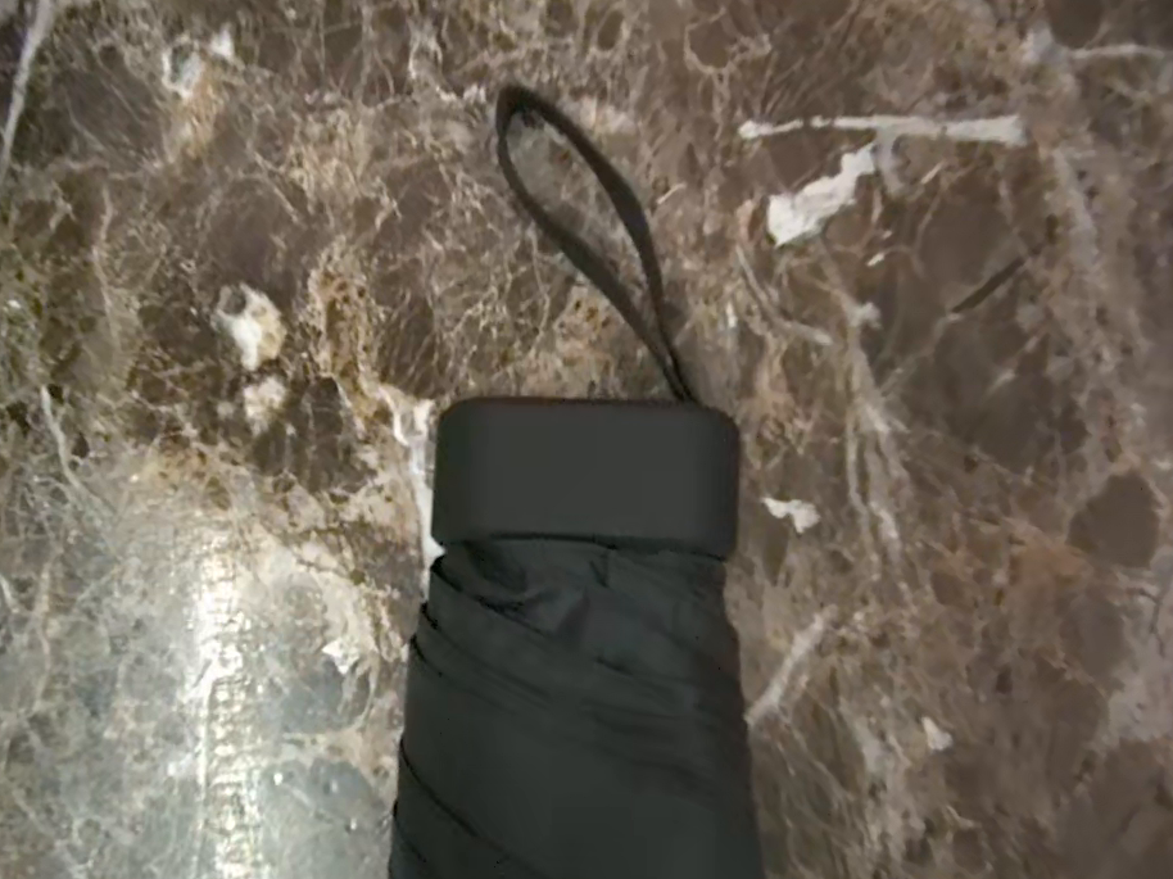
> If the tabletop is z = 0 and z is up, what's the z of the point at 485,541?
2.6 cm
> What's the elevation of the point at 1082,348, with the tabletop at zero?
0.0 cm
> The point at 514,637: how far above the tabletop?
2.8 cm
